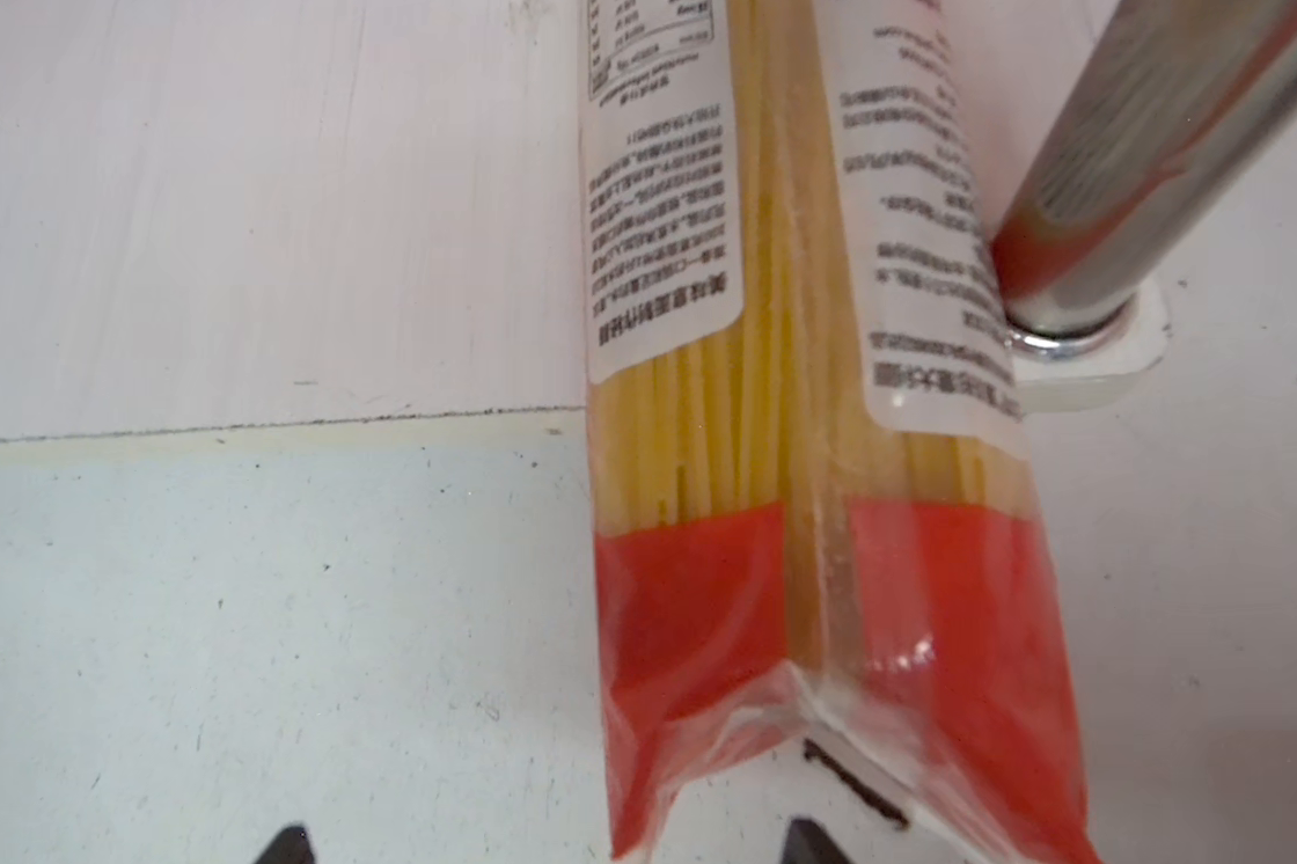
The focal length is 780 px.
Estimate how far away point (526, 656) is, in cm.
21.9
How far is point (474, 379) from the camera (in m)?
0.177
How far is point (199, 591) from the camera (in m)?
0.247
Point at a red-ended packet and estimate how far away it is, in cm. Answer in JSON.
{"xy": [790, 272], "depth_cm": 12.8}
